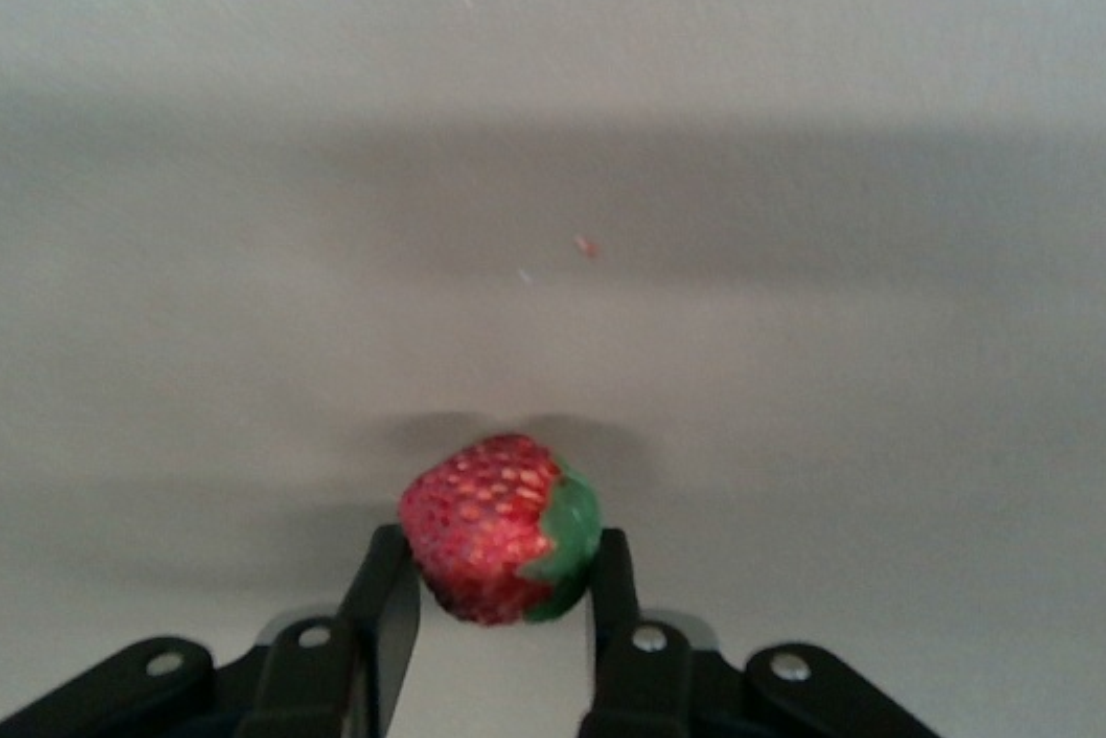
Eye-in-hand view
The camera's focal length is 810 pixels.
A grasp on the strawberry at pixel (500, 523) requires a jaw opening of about three centimetres.
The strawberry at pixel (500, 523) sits fourteen centimetres from the camera.
